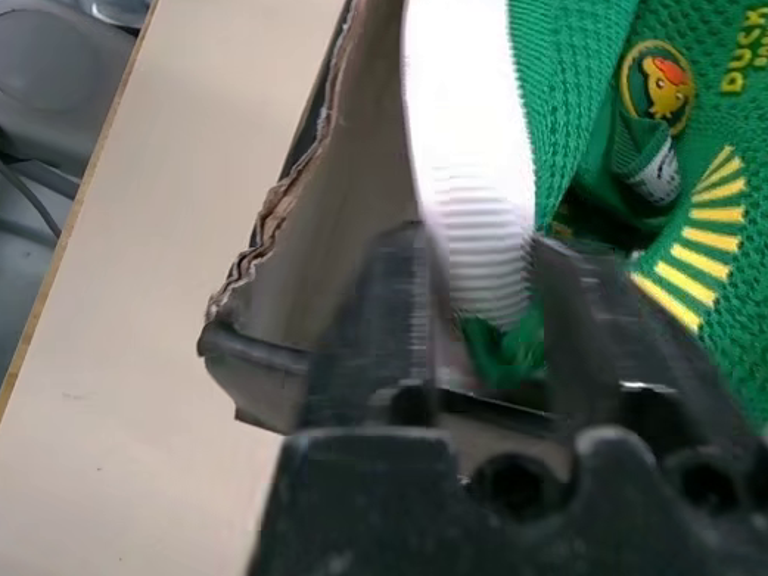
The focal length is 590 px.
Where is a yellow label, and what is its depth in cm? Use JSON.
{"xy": [755, 40], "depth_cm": 12.6}
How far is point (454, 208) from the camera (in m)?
0.094
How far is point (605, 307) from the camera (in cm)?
8.0
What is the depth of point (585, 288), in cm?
8.6
